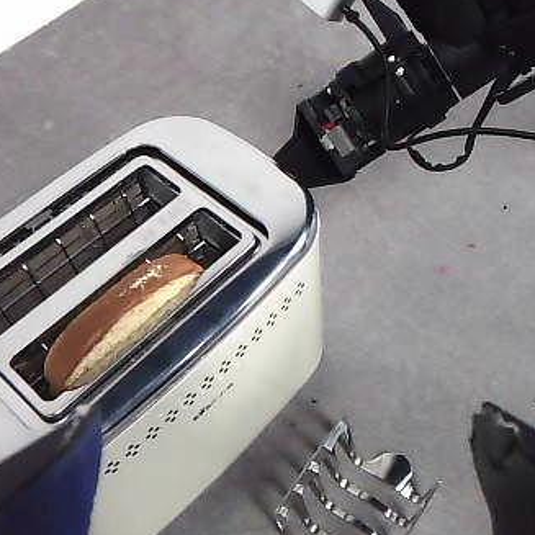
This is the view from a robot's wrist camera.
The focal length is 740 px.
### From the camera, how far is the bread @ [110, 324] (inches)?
About 15.5 inches.

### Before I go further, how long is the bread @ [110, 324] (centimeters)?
About 10.1 centimeters.

